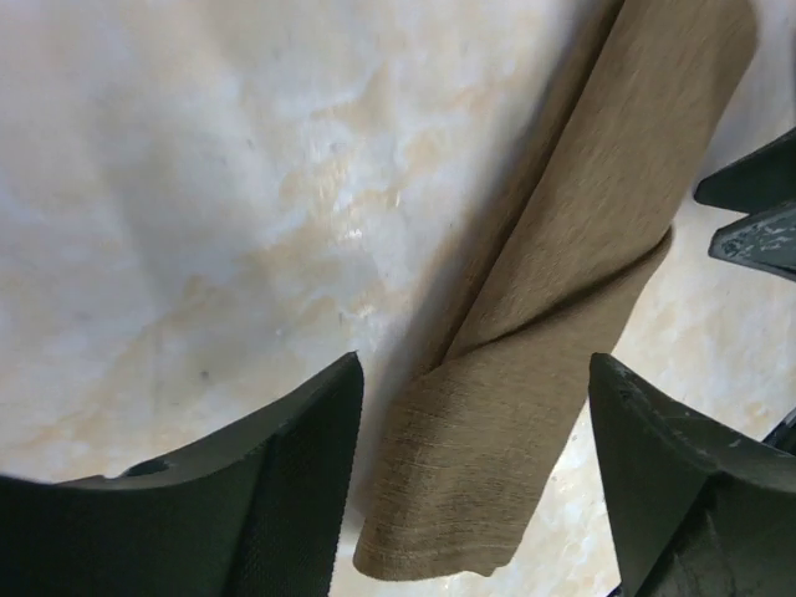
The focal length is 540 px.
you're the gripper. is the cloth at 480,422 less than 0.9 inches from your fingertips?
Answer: No.
